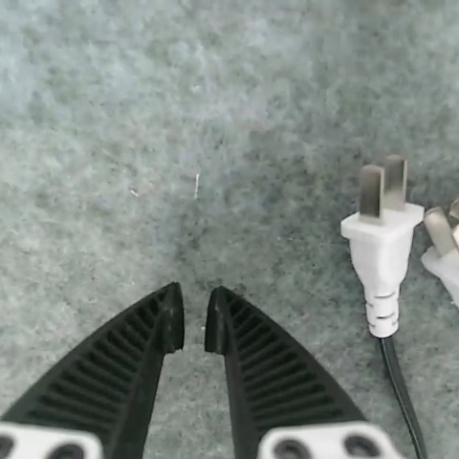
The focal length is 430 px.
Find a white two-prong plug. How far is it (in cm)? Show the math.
Location: (378, 231)
Edges: (345, 237), (409, 251)
Size in pixels = √((409 - 345)² + (251 - 237)²) = 66 px
Actual size ≈ 1.9 cm
Distance from the camera = focal length · actual size / size in pixels = 430 · 1.9 / 66 = 12.4 cm
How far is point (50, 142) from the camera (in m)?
0.122
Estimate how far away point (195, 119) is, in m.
0.123
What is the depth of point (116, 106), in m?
0.121
